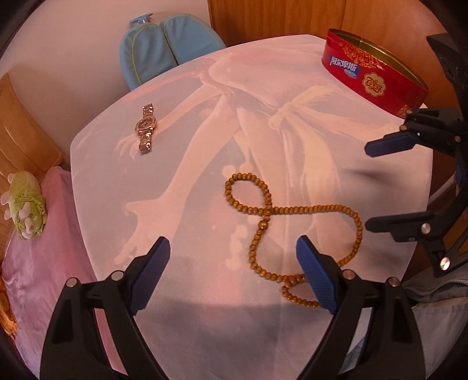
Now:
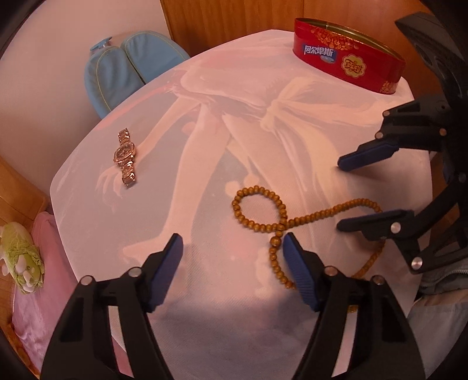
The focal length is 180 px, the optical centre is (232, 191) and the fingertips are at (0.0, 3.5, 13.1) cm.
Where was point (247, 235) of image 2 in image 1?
[230, 212]
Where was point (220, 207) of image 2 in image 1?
[214, 184]
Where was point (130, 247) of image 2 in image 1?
[132, 203]
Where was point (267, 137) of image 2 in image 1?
[271, 134]
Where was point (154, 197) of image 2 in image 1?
[163, 166]
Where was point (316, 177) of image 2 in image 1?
[305, 177]
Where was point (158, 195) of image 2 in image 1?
[166, 165]
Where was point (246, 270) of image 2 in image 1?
[222, 241]
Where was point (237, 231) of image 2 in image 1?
[223, 207]
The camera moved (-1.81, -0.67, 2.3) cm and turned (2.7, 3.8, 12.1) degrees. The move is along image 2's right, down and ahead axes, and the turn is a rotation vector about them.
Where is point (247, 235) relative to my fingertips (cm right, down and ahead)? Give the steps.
Match in image 1: (230, 212)
Lens distortion: small
Without the rotation = (230, 212) rotated by (-2.7, -3.8, -12.1) degrees = (223, 222)
Disparity in x = 223 - 247 = -24 px
Pixels from centre = 223 - 232 = -9 px
Depth = (focal length * move right - pixels from centre * move ahead) / disparity = (180 * (-1.81) - (-9) * 2.3) / (-24) = (-325.8 - (-20.7)) / (-24) = -305.1 / (-24) = 12.7 cm
Right of the camera = (x - centre x) * depth / focal length = (247 - 232) * 12.7 / 180 = 1.1 cm
Down from the camera = (y - centre y) * depth / focal length = (235 - 191) * 12.7 / 180 = 3.1 cm
From the fingertips = (right, down, depth) - fingertips = (1.1, 3.1, 12.7) - (0.0, 3.5, 13.1) = (1.1, -0.4, -0.4) cm
Would the fingertips close on that exact spot? yes
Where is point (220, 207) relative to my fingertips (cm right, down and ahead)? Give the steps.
Match in image 1: (214, 184)
Lens distortion: small
Without the rotation = (214, 184) rotated by (-2.7, -3.8, -12.1) degrees = (202, 198)
Disparity in x = 202 - 220 = -18 px
Pixels from centre = 202 - 232 = -30 px
Depth = (focal length * move right - pixels from centre * move ahead) / disparity = (180 * (-1.81) - (-30) * 2.3) / (-18) = (-325.8 - (-69)) / (-18) = -256.8 / (-18) = 14.3 cm
Right of the camera = (x - centre x) * depth / focal length = (220 - 232) * 14.3 / 180 = -1.0 cm
Down from the camera = (y - centre y) * depth / focal length = (207 - 191) * 14.3 / 180 = 1.3 cm
From the fingertips = (right, down, depth) - fingertips = (-1.0, 1.3, 14.3) - (0.0, 3.5, 13.1) = (-1.0, -2.2, 1.2) cm
Would the fingertips close on that exact spot? no
